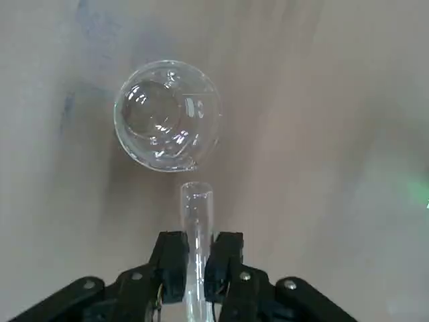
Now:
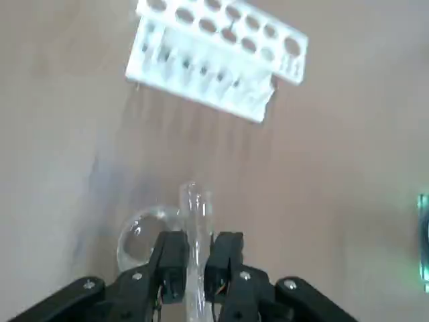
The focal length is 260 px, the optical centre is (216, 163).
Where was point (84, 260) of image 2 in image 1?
[74, 125]
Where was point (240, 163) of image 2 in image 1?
[277, 31]
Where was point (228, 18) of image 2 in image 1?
out of view
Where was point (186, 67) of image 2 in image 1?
out of view
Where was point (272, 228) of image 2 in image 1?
[298, 121]
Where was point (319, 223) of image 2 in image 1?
[349, 124]
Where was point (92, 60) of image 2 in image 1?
out of view
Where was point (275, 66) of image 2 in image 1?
out of view
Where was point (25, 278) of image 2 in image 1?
[4, 136]
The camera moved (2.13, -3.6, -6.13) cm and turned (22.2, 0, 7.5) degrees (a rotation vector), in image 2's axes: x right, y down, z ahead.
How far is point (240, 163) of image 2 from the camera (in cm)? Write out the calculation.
Same point in image 1: (277, 31)
Lens distortion: small
Corrected for the turn = (277, 31) rotated by (-22.2, 0, -7.5) degrees = (261, 135)
Parallax in y = 135 − 163 = -28 px
Pixels from centre = 135 − 163 = -28 px
Depth = (focal length × move down − pixels from centre × move ahead) / parallax = (260 × (-3.6) − (-28) × (-6.13)) / (-28) = (-936 − 171.64) / (-28) = -1107.64 / (-28) = 39.6 cm
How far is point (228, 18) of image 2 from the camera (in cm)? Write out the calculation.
Same point in image 1: out of view, so can't triangulate
Depth ≈ 31.1 cm
